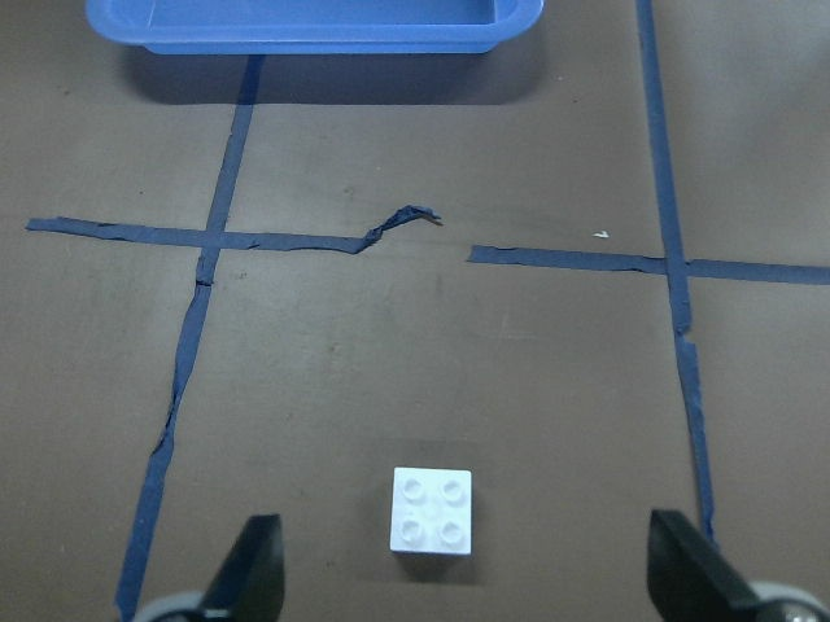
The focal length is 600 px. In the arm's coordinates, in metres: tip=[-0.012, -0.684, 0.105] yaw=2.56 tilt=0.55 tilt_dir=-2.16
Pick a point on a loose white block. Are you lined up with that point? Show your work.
Loose white block: pixel (432, 509)
Where the gripper would land: (450, 553)
Gap right in the image ≈ -0.007 m
Gap up in the image ≈ 0.016 m
Image right, in the arm's axes = (cos(yaw), sin(yaw)) = (cos(2.56), sin(2.56)) = (-0.836, 0.549)
Image up, in the arm's axes = (-sin(yaw), cos(yaw)) = (-0.549, -0.836)
Move = gap right × image right + gap up × image up = -0.007 × (-0.836, 0.549) + 0.016 × (-0.549, -0.836) = (-0.003, -0.017) m
Target = tip + move = (-0.012, -0.684) + (-0.003, -0.017) = (-0.015, -0.701) m
Distance to move = √((-0.003)² + (-0.017)²) = 0.017 m
Lined up (within 0.02 m)? 0.017 < 0.02, so yes
